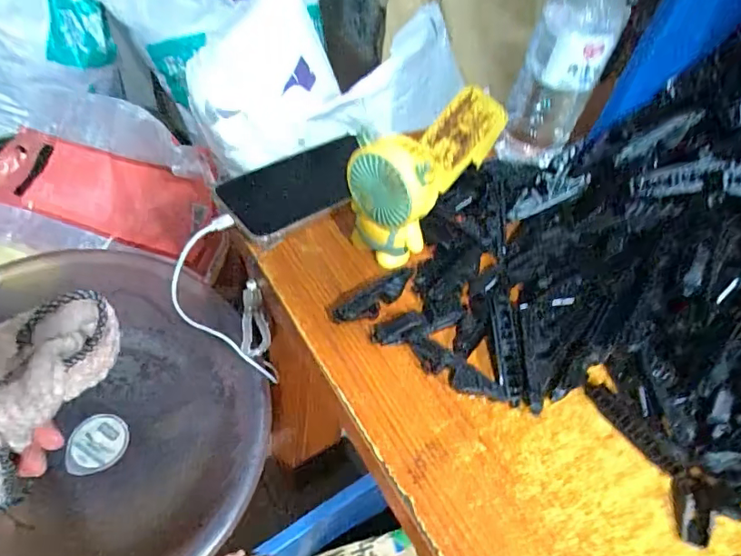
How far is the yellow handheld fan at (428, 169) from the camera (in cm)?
45.0
